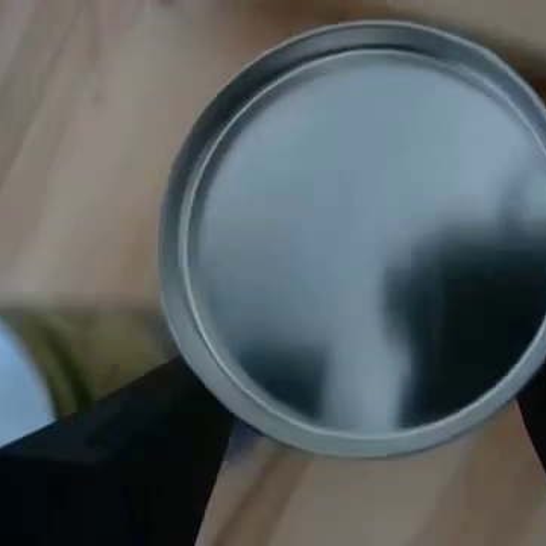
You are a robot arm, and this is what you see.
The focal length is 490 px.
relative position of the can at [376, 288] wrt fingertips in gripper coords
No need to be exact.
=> The can at [376, 288] is 0cm to the left, 3cm up and 2cm back.
